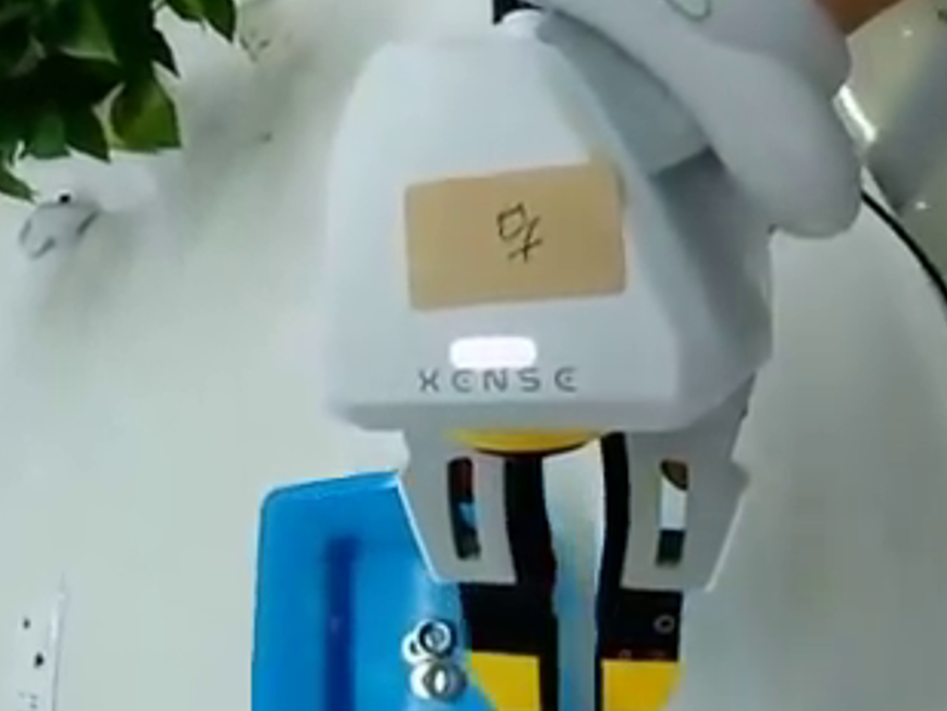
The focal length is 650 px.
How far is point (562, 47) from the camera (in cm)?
7.0
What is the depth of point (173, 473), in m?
0.357
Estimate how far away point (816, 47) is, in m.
0.061
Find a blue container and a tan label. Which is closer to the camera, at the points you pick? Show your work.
Blue container: pixel (344, 583), depth: about 30.3 cm
Tan label: pixel (528, 231), depth: about 7.1 cm
Compare the depths: 7.1 < 30.3
Answer: tan label
